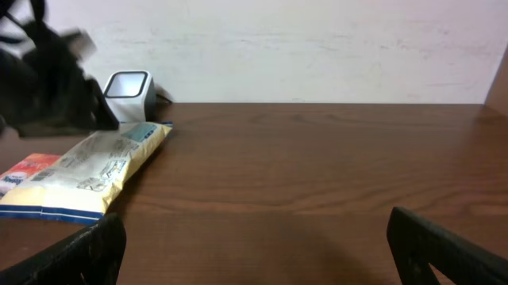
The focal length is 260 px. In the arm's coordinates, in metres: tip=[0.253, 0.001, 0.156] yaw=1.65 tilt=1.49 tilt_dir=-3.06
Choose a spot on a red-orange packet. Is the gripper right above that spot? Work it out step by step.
Red-orange packet: pixel (28, 165)
Spot straight below the gripper: below the image
Offset right in the image ~ -0.310 m
Offset up in the image ~ 0.220 m
Image right, in the arm's axes = (cos(yaw), sin(yaw)) = (cos(1.65), sin(1.65)) = (-0.079, 0.997)
Image up, in the arm's axes = (-sin(yaw), cos(yaw)) = (-0.997, -0.079)
Move = offset right * image right + offset up * image up = -0.310 * (-0.079, 0.997) + 0.220 * (-0.997, -0.079) = (-0.195, -0.326) m
New position = tip + move = (0.253, 0.001) + (-0.195, -0.326) = (0.058, -0.325) m
Distance to move = sqrt((-0.195)**2 + (-0.326)**2) = 0.380 m
Lined up (within 0.02 m)? 0.380 >= 0.02, so no
